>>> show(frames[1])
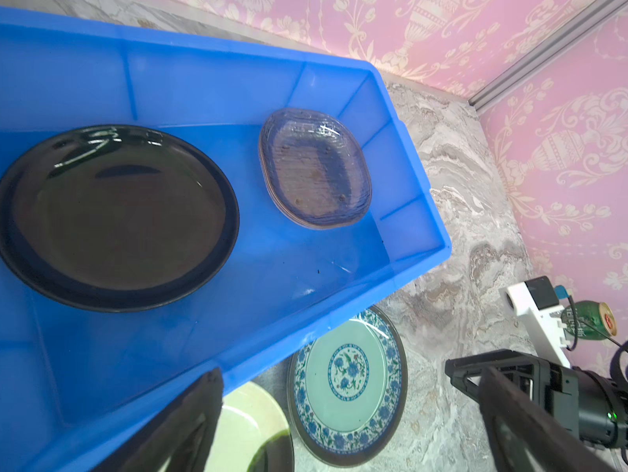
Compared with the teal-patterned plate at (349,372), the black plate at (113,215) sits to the left in the photo.
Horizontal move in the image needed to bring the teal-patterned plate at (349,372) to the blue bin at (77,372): left.
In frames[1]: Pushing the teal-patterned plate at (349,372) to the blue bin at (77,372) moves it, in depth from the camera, closer
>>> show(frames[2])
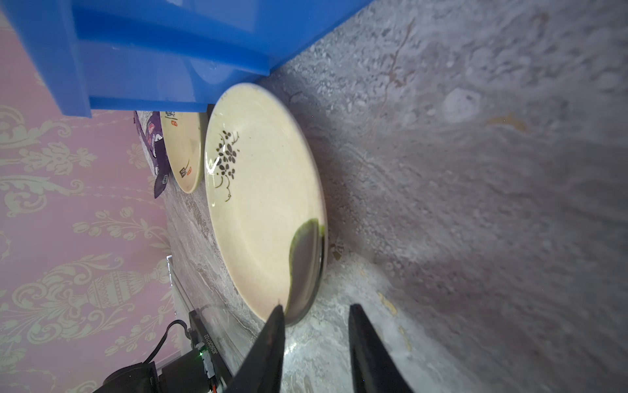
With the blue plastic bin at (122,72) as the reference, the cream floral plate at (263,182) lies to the right in the picture.
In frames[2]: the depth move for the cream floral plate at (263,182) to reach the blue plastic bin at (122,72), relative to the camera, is closer
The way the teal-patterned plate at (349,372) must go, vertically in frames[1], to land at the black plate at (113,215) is up.
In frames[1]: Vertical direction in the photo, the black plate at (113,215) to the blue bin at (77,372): down.
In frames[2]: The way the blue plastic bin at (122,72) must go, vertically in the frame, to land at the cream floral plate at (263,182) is down.
